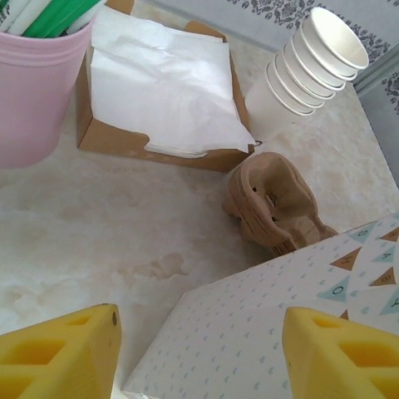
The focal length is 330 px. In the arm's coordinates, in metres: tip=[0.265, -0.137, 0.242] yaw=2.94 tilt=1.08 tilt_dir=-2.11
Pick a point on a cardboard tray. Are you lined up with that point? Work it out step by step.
Cardboard tray: pixel (106, 137)
Going straight down, the gripper lands at: (51, 363)
Gap right in the image ≈ 0.001 m
Gap up in the image ≈ 0.208 m
Image right, in the arm's axes = (cos(yaw), sin(yaw)) = (cos(2.94), sin(2.94)) = (-0.980, 0.200)
Image up, in the arm's axes = (-sin(yaw), cos(yaw)) = (-0.200, -0.980)
Move = gap right × image right + gap up × image up = 0.001 × (-0.980, 0.200) + 0.208 × (-0.200, -0.980) = (-0.043, -0.204) m
Target = tip + move = (0.265, -0.137) + (-0.043, -0.204) = (0.222, -0.341) m
Distance to move = √((-0.043)² + (-0.204)²) = 0.208 m
Lined up (within 0.02 m)? 0.208 ≥ 0.02, so no
